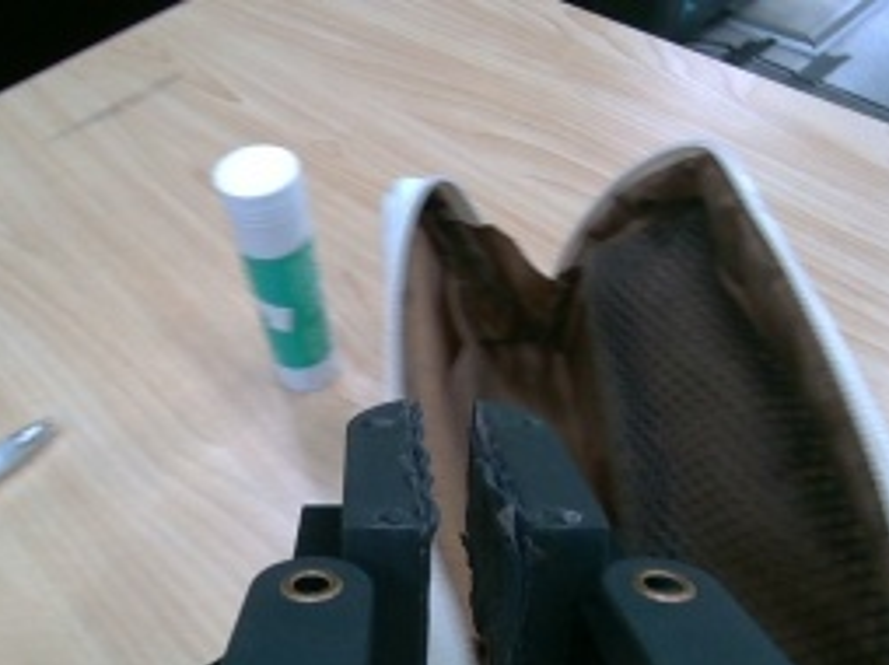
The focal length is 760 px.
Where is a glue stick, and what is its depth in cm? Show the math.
Position in the image: (260, 173)
Edges: (249, 278), (312, 257)
Size in the image = sqrt((312 - 249)^2 + (278 - 257)^2) = 66 px
True size ≈ 2.2 cm
Depth = focal length * true size / size in the image = 760 * 2.2 / 66 = 25.3 cm
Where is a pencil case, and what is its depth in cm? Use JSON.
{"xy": [666, 348], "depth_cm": 20.3}
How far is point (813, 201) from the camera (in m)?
0.34
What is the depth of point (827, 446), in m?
0.15
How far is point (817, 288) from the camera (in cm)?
31.0
